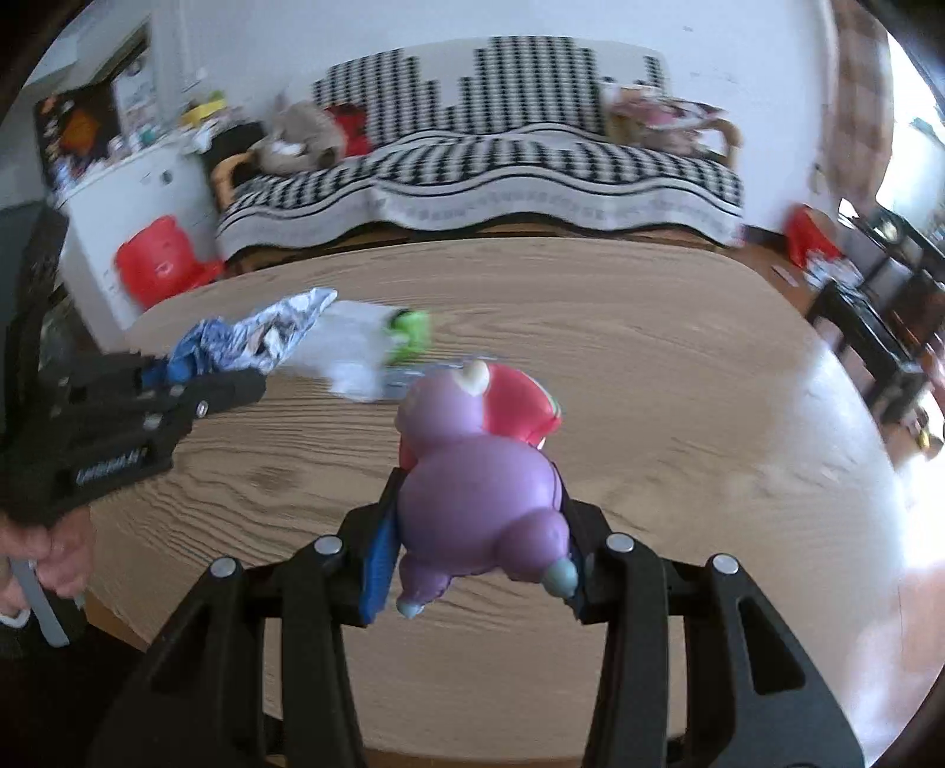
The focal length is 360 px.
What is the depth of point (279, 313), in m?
0.167
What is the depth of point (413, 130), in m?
1.121
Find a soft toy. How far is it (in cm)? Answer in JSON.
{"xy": [480, 494], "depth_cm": 8.5}
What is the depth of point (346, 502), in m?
0.225
